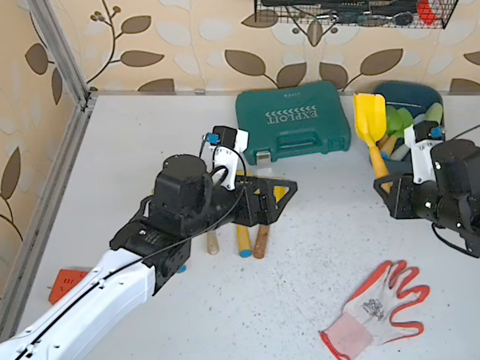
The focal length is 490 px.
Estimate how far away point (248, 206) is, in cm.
69.2
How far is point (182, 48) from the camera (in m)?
1.163
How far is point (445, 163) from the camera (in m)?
0.614
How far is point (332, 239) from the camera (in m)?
0.979
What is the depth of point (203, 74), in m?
1.230
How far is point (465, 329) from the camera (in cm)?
86.5
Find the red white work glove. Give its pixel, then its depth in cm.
(365, 321), 86.1 cm
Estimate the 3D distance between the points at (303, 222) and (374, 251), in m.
0.154
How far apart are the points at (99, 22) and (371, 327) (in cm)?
86.5
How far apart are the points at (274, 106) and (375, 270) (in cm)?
43.6
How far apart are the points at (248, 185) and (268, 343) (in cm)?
33.3
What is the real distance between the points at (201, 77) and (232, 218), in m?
0.616
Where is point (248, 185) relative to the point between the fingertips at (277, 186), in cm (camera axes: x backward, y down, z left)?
9.9, -1.0, 3.9
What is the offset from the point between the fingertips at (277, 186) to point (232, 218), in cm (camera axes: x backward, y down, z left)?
8.7, 3.9, 6.4
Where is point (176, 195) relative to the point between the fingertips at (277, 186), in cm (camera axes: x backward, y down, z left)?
18.9, -0.6, 12.2
